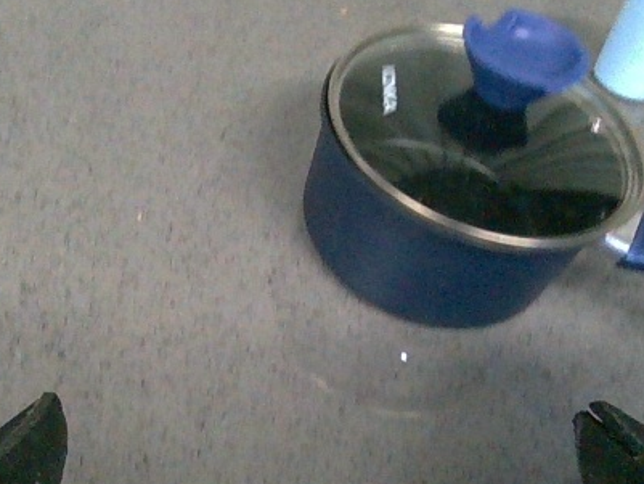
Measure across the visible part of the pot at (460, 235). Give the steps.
Physical size ≈ 13.6 cm
Opposite edges: (509, 13), (545, 287)
Apparent size = √((545 − 509)² + (287 − 13)²) = 276 px
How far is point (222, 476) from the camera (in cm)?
28.8
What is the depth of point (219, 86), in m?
0.458
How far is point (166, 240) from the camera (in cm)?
36.5
